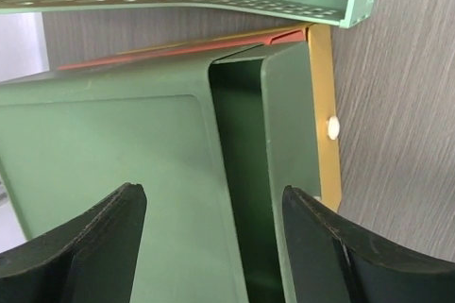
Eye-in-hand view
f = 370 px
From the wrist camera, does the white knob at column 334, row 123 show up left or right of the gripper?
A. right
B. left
A.
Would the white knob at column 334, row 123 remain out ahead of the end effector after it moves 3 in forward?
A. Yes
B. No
A.
